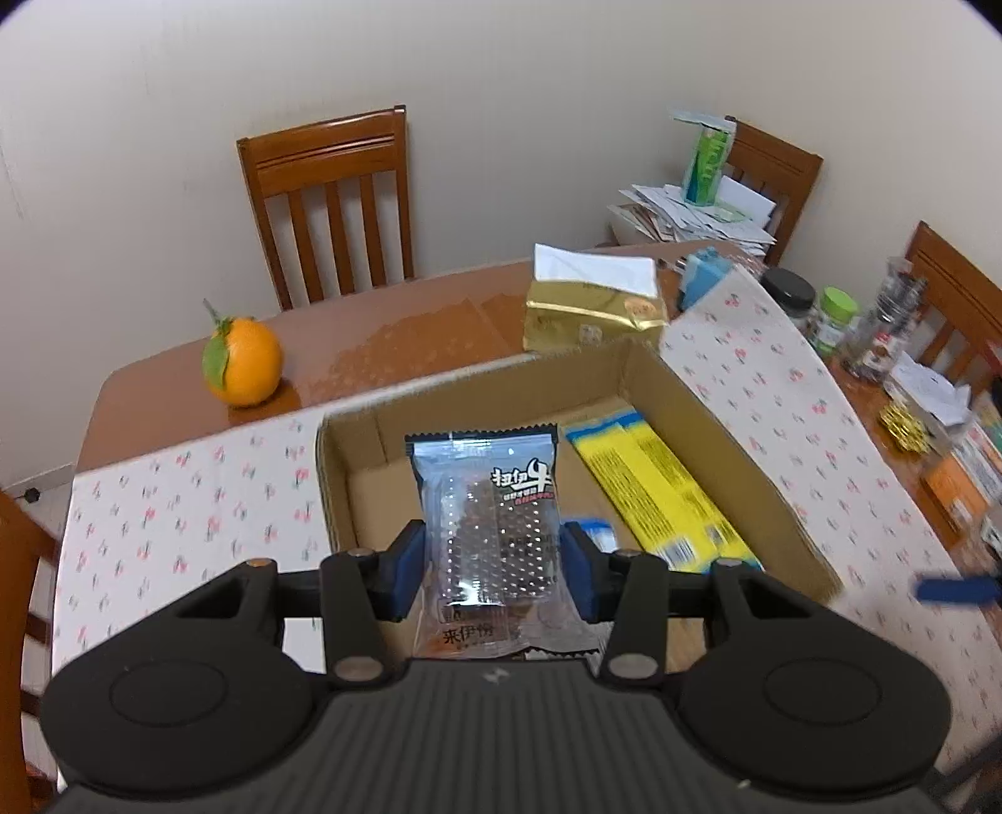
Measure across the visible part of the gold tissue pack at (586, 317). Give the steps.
True span ≈ 13.1 cm
Edges: (526, 315), (667, 320)
Span in pixels = √((667 − 526)² + (320 − 315)²) = 141 px
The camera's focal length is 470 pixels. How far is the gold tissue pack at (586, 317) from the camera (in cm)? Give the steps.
Distance = focal length × true span ÷ span in pixels = 470 × 13.1 ÷ 141 = 43.7 cm
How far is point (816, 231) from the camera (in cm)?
100.6
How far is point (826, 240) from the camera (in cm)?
98.3
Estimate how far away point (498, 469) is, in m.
0.16
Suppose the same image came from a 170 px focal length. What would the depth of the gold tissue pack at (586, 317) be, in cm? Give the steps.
Distance = focal length × true span ÷ span in pixels = 170 × 13.1 ÷ 141 = 15.8 cm
